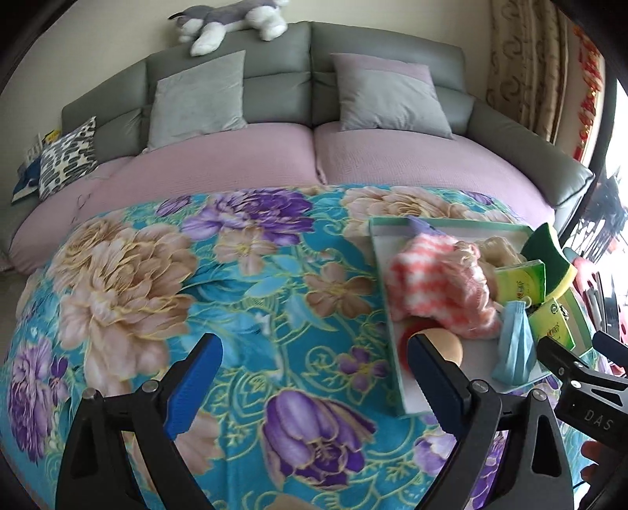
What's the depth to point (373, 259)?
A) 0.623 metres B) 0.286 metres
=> B
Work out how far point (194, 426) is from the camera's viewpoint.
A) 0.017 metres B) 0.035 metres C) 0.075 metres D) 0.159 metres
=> D
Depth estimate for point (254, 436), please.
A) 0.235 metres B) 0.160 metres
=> B
